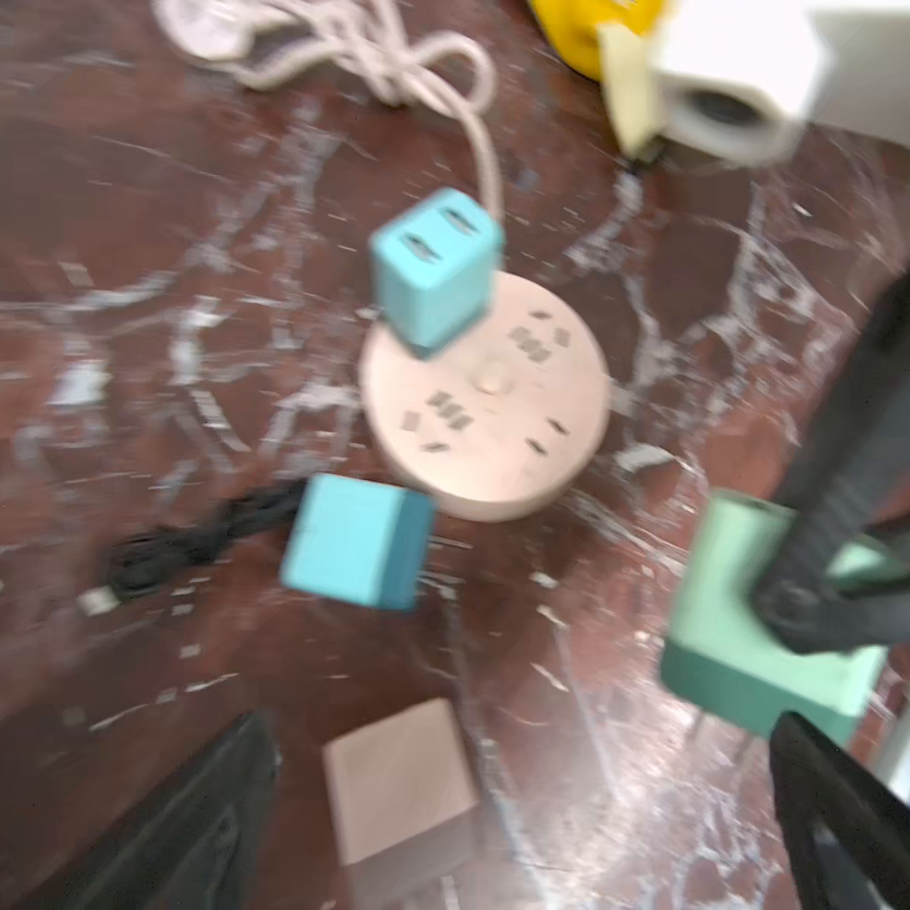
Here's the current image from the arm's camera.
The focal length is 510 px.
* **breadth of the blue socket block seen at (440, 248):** 2.0 in
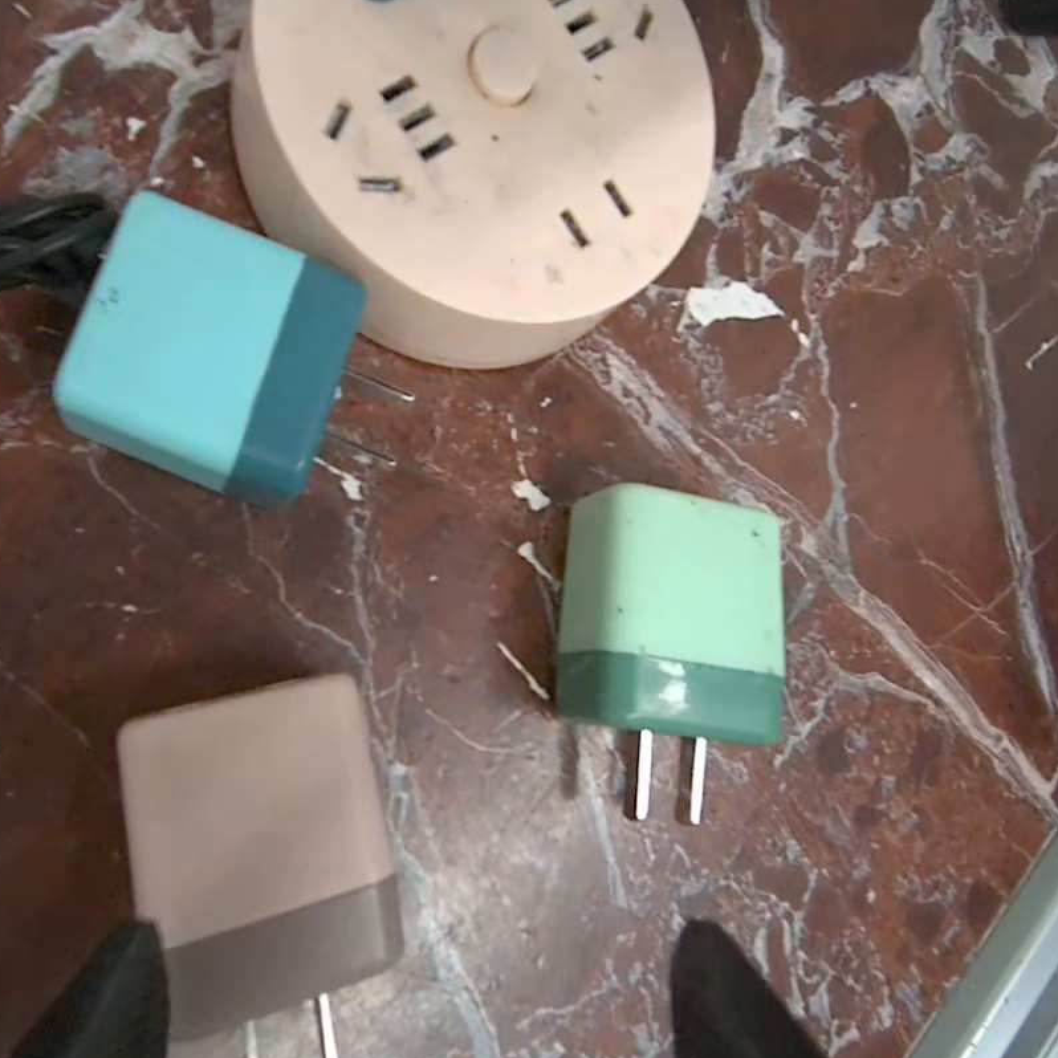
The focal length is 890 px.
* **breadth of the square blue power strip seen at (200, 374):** 1.7 in
